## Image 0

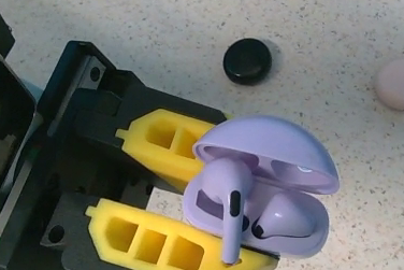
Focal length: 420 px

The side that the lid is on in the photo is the right.
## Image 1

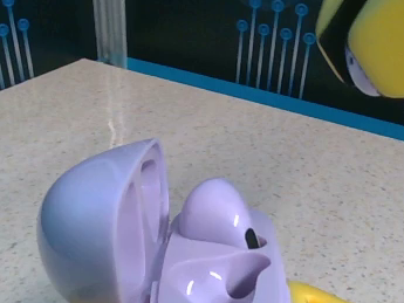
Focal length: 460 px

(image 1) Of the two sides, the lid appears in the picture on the left.
